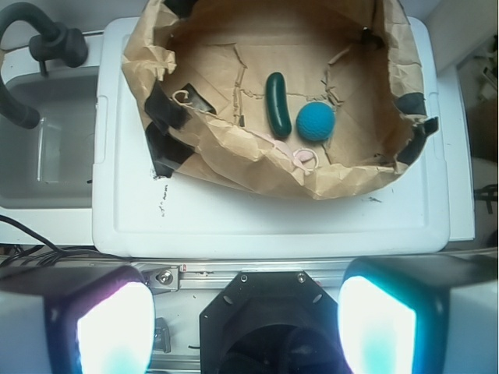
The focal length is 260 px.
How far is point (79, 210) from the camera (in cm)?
31.0
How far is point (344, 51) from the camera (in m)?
0.30
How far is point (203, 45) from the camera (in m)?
0.30
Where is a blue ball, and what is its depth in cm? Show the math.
Location: (316, 118)
Edge pixels: (315, 102), (315, 141)
Size in the image = 141 - 102 = 39 px
True size ≈ 4.2 cm
Distance from the camera = focal length · true size / size in the image = 260 · 4.2 / 39 = 28.0 cm
